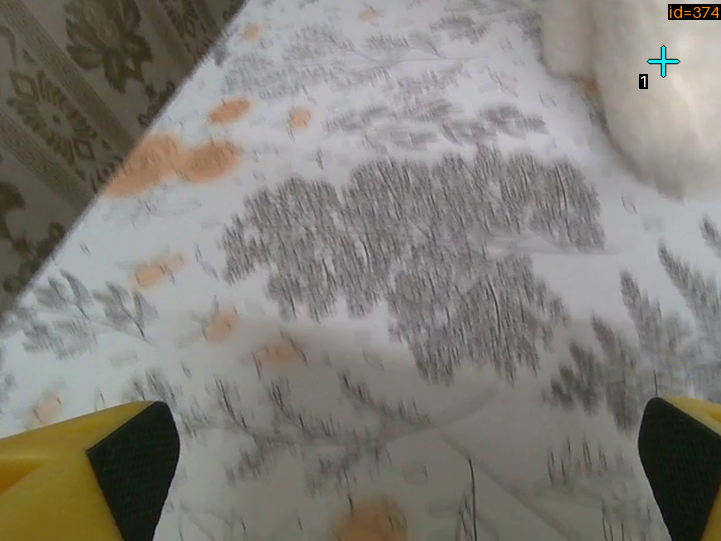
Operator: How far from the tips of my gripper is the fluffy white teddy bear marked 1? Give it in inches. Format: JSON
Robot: {"value_in": 6}
